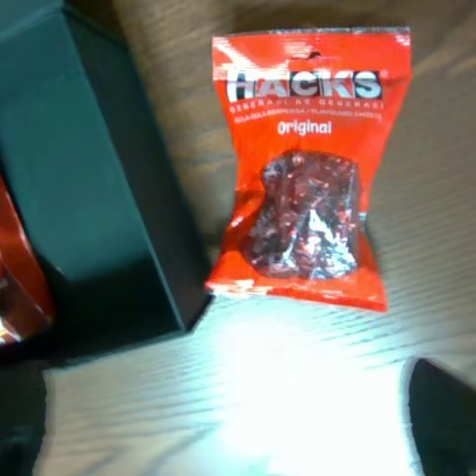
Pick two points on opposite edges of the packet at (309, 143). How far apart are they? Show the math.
Physical size ≈ 15.4 cm
Endpoints: (306, 299), (312, 30)
Size in the image = sqrt((312 - 306)^2 + (299 - 30)^2) = 269 px
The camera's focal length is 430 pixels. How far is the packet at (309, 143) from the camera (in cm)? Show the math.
Distance from the camera = focal length * physical size / size in the image = 430 * 15.4 / 269 = 24.6 cm
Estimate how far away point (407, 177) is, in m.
0.268
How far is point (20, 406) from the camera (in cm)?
7.9
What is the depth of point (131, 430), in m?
0.341
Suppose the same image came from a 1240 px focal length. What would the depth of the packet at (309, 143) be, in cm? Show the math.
Distance from the camera = focal length * physical size / size in the image = 1240 * 15.4 / 269 = 71.0 cm
